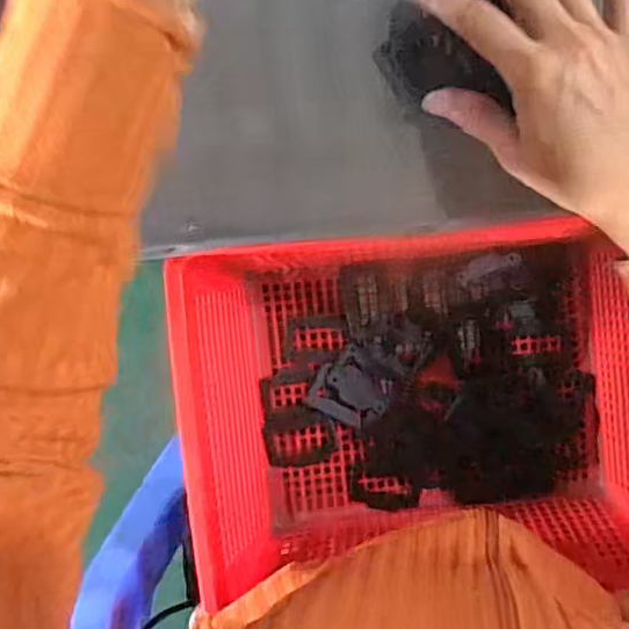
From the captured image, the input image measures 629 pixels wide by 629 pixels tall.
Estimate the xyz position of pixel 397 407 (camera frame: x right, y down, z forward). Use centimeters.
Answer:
(6.5, 6.8, 49.2)

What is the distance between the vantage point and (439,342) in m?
0.48

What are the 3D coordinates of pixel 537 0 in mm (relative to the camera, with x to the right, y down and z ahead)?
(102, -143, 283)

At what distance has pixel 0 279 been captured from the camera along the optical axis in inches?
9.68

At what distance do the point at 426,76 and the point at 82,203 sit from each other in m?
0.18

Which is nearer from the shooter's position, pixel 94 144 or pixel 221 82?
pixel 94 144

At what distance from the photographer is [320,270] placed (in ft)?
1.60

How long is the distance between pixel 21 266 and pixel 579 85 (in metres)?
0.23

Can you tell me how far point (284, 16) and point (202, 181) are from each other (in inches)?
3.73

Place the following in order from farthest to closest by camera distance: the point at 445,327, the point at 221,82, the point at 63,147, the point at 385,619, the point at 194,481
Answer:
the point at 445,327, the point at 194,481, the point at 221,82, the point at 385,619, the point at 63,147

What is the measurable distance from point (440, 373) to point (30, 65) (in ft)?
1.12

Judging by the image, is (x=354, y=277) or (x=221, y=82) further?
(x=354, y=277)

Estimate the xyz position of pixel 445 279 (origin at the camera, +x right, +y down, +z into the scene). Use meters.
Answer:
(0.098, -0.027, 0.477)

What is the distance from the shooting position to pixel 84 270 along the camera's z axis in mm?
261

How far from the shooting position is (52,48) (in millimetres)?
226

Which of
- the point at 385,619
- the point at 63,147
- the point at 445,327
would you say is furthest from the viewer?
the point at 445,327

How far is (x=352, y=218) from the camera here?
360 mm

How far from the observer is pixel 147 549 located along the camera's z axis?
1.795 ft

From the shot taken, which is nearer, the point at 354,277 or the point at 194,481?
the point at 194,481

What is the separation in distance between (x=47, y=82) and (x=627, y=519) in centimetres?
42.5

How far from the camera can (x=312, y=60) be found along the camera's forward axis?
343 mm

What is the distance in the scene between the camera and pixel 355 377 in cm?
49.0

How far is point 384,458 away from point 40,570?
29.6cm
